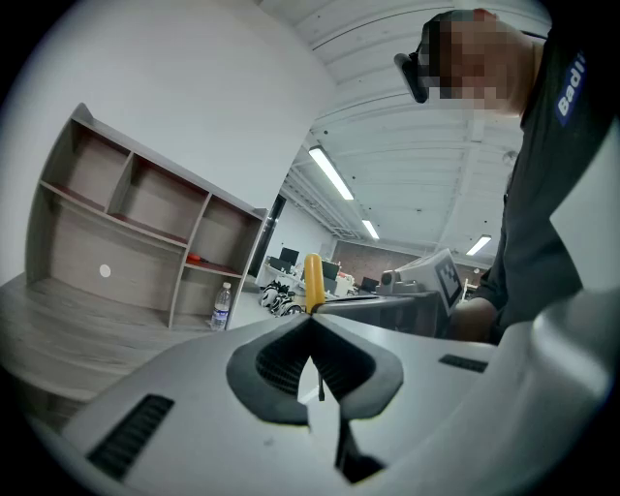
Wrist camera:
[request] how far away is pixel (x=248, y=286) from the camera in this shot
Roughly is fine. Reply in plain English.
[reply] The camera's distance to pixel (x=248, y=286) comes out to 3.4 meters.
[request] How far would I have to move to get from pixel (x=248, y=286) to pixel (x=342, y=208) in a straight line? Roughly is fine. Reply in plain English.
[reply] The distance of pixel (x=248, y=286) from pixel (x=342, y=208) is about 3.2 meters.
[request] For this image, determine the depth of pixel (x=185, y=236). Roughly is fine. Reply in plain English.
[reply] Measured from the camera, pixel (x=185, y=236) is 0.5 meters away.
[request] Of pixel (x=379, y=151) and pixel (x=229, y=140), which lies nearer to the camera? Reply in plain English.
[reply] Of pixel (x=379, y=151) and pixel (x=229, y=140), the lower depth value goes to pixel (x=229, y=140).
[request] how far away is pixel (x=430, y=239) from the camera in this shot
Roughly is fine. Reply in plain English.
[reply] The depth at pixel (x=430, y=239) is 3.6 meters.
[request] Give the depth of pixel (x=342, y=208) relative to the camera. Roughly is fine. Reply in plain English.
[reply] Looking through the camera, pixel (x=342, y=208) is about 4.0 meters away.
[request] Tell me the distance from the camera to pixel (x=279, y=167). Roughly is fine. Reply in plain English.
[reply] The estimated depth of pixel (x=279, y=167) from the camera is 0.8 meters.
